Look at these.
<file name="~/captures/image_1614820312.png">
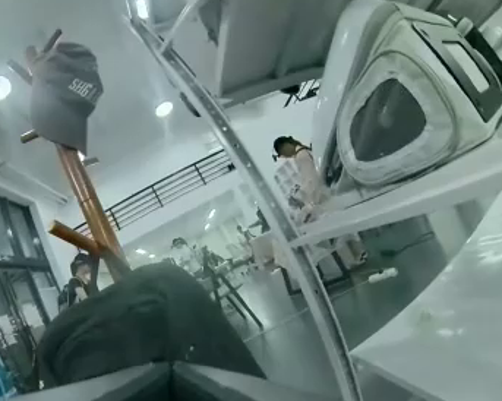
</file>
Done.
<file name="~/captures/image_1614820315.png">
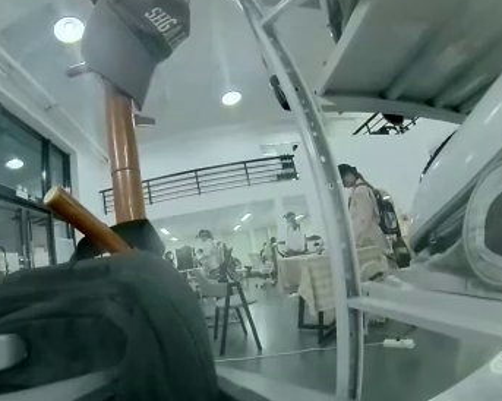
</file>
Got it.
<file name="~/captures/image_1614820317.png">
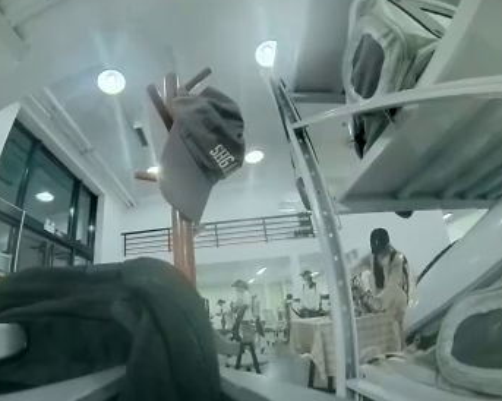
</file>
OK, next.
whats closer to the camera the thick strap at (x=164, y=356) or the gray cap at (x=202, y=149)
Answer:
thick strap
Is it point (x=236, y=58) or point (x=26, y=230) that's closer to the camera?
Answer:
point (x=26, y=230)
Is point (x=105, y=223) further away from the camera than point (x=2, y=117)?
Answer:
yes
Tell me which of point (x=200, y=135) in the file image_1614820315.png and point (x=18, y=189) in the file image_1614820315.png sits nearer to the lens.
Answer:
point (x=18, y=189) in the file image_1614820315.png
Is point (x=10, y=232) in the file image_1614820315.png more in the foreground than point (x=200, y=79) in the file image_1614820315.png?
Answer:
yes
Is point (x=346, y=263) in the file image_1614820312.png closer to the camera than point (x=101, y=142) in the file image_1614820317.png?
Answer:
yes
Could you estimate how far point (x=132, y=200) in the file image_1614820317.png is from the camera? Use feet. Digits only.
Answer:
18.7
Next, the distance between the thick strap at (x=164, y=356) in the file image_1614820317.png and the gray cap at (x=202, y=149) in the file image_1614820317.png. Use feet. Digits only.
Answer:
1.0
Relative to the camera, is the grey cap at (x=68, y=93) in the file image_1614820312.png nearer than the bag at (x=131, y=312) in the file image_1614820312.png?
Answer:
no
